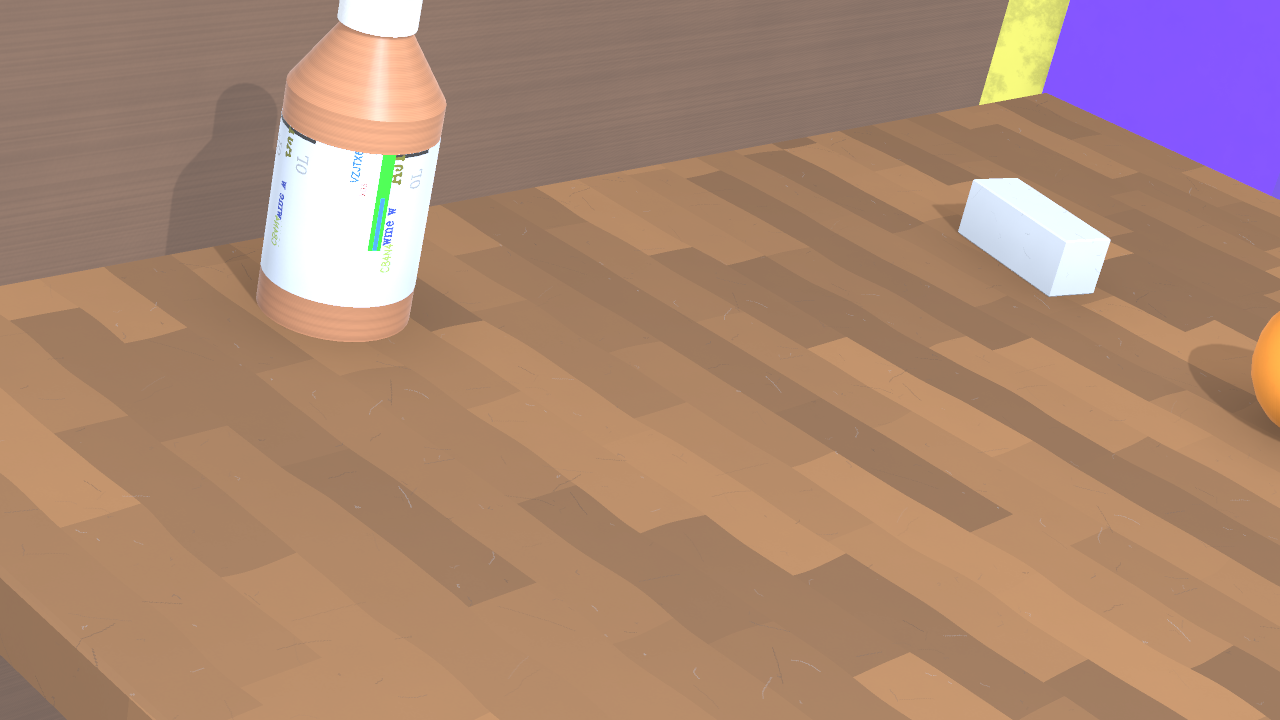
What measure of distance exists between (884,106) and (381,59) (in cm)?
54.8

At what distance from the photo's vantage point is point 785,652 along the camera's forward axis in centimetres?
69.9

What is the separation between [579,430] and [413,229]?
101 millimetres

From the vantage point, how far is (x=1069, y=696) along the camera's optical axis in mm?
711

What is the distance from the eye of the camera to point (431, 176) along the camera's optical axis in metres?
0.824

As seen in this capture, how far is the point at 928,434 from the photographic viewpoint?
2.828ft

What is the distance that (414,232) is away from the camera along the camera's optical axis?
32.53 inches

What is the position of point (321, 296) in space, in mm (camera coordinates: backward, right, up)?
(-820, -121, 24)

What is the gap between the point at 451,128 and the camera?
1.026 meters

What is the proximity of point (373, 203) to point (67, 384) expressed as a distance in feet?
0.427

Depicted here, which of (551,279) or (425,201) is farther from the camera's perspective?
(551,279)

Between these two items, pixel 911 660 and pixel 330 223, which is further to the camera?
pixel 330 223

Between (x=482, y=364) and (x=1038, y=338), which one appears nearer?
(x=482, y=364)

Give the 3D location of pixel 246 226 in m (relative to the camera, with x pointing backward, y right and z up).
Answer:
(-0.960, -0.174, 0.059)

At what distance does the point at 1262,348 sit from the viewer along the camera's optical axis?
918mm

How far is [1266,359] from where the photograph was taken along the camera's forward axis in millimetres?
913

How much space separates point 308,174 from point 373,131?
0.103 ft

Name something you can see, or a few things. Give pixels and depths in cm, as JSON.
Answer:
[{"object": "bottle", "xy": [352, 178], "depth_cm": 79.9}]
